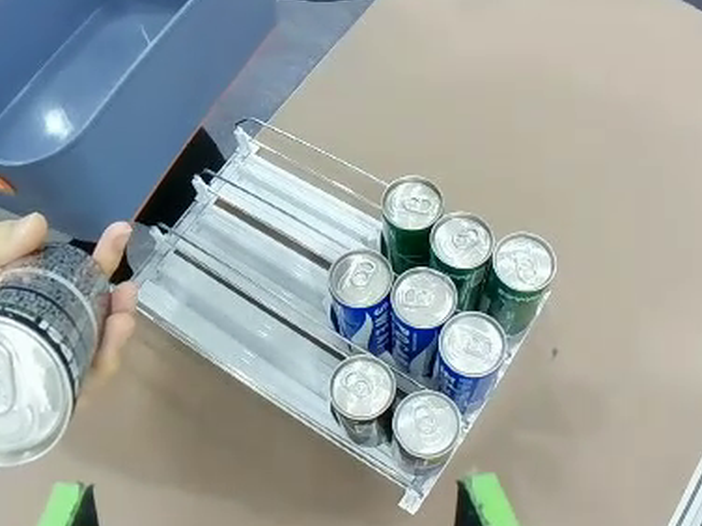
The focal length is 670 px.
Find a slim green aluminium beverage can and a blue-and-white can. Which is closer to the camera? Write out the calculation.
Slim green aluminium beverage can: pixel (411, 204), depth ~ 54.7 cm
Blue-and-white can: pixel (473, 344), depth ~ 48.9 cm
Depths: 48.9 < 54.7
Closer to the camera: blue-and-white can
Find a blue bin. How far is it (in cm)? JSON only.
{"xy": [62, 101], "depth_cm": 55.4}
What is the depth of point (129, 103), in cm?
43.3
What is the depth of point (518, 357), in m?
0.620
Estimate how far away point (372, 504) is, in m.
0.589
